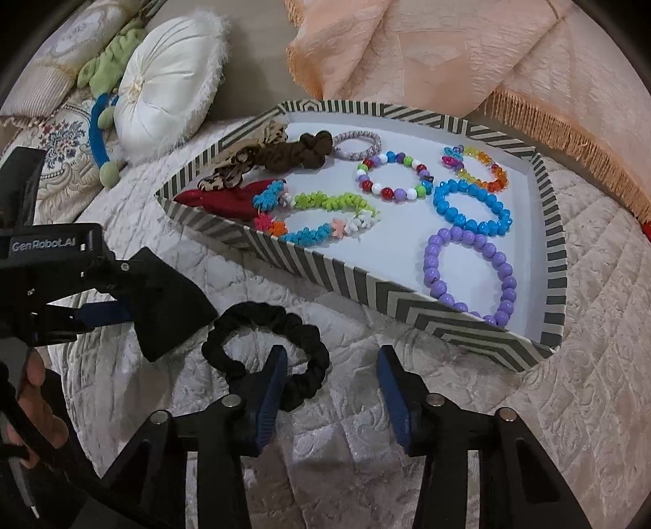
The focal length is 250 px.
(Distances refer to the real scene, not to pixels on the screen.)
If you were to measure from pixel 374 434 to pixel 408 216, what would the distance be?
14.2 centimetres

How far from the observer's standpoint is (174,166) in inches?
12.74

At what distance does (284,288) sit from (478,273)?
12.3 centimetres

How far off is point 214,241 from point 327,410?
157mm

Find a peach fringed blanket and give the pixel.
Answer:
[448, 53]

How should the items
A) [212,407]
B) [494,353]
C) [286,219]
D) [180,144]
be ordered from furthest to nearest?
[180,144], [286,219], [494,353], [212,407]

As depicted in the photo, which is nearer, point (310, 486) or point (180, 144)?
point (310, 486)

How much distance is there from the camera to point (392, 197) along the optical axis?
17.8 centimetres

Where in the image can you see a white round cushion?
(167, 81)

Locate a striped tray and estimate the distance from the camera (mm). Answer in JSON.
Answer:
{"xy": [366, 285], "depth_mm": 115}

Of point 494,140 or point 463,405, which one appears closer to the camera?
point 463,405

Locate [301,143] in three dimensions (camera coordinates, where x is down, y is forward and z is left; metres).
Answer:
(-0.138, 0.209, 0.024)

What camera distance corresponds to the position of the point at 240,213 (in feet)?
0.500

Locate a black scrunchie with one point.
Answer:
(265, 350)

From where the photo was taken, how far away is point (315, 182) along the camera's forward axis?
20.7 cm

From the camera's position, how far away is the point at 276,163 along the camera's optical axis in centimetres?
21.0

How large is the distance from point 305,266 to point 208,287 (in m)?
0.080

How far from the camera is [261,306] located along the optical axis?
14.0 centimetres

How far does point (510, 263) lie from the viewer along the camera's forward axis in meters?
0.136

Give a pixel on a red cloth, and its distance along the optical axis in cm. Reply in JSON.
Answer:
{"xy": [228, 200], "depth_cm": 16.2}

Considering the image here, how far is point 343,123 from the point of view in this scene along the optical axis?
0.270 metres

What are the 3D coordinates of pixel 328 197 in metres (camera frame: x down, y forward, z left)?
(-0.069, 0.182, -0.001)
